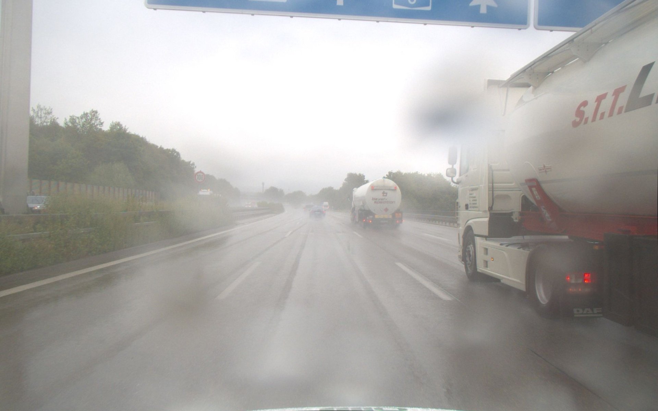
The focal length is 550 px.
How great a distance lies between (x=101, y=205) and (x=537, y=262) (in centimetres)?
1522

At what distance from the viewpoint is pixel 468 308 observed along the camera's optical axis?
327 inches

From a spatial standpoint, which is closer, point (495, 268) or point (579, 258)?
point (579, 258)

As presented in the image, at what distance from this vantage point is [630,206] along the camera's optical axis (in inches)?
253

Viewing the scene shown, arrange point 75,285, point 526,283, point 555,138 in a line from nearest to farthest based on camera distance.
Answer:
point 555,138
point 526,283
point 75,285

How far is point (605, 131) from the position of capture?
20.4 ft

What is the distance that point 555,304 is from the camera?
6.71 m

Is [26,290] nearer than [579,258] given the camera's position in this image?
No

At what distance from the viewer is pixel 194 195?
35599 mm

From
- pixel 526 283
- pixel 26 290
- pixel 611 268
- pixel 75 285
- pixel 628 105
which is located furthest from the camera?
pixel 75 285

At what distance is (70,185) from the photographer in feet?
62.9

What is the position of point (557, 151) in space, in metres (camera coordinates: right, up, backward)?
(3.01, 0.66, -7.48)

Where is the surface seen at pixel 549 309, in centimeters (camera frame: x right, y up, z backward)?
(265, -127, -684)

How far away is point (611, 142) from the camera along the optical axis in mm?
6146

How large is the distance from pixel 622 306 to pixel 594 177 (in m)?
1.50

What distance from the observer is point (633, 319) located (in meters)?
6.27

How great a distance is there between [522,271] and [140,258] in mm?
11293

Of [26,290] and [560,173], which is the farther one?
[26,290]

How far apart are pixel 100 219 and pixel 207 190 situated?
19.0m

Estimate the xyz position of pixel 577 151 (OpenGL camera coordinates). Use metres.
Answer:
(3.07, 0.61, -6.98)

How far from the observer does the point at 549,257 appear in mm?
7748

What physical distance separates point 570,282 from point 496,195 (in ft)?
12.1

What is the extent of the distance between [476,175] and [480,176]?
0.46 meters
